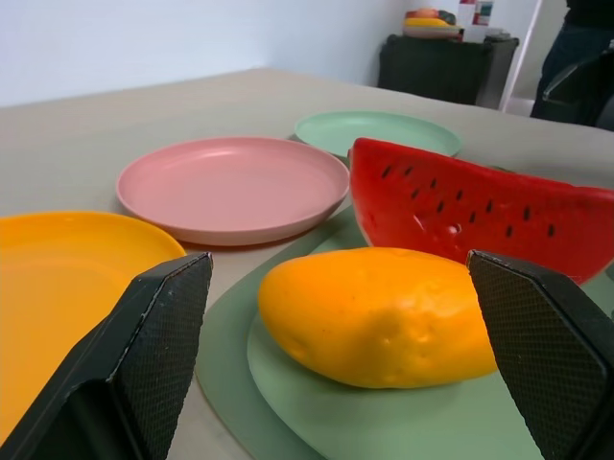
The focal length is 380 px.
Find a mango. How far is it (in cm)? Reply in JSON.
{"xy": [367, 316], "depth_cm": 13.7}
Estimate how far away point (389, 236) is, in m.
0.232
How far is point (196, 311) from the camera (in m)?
0.089
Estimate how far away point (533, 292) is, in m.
0.073
